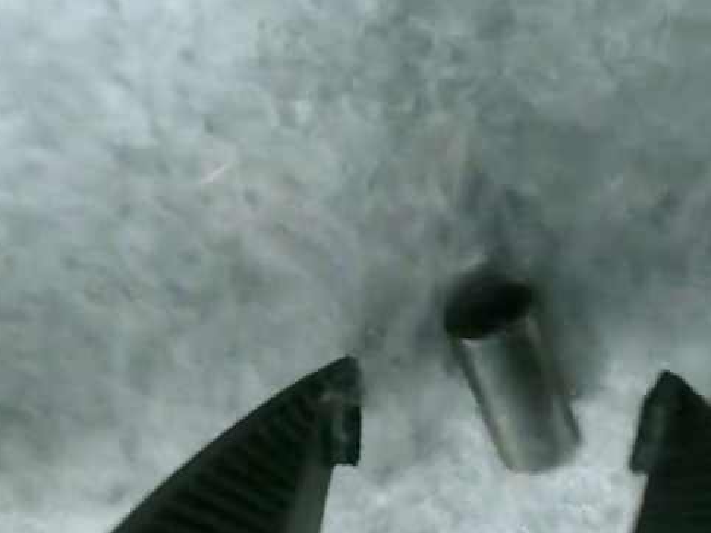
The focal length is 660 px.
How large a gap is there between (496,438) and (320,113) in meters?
0.077

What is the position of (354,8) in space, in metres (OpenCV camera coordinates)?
(0.000, -0.044, 0.111)

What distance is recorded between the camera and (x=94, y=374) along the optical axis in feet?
0.445

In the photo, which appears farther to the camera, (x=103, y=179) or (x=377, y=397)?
(x=377, y=397)

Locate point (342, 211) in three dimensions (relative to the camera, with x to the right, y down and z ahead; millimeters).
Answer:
(-2, -10, 124)

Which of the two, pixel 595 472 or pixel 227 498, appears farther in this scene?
pixel 595 472

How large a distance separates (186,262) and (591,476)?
0.342 ft

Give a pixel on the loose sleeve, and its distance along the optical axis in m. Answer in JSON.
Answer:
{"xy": [505, 374], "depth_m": 0.129}

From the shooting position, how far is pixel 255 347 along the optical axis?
0.135 meters

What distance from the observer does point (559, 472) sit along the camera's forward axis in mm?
153

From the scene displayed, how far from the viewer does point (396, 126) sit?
0.390ft

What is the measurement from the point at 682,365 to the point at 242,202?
101mm

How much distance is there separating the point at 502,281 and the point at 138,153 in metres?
0.073

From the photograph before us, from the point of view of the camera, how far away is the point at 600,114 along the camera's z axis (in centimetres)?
12.0

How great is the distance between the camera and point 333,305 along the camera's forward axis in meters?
0.132

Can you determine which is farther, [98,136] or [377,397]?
[377,397]

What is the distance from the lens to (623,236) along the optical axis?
13.0 cm

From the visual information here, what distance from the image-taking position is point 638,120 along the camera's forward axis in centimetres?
12.1
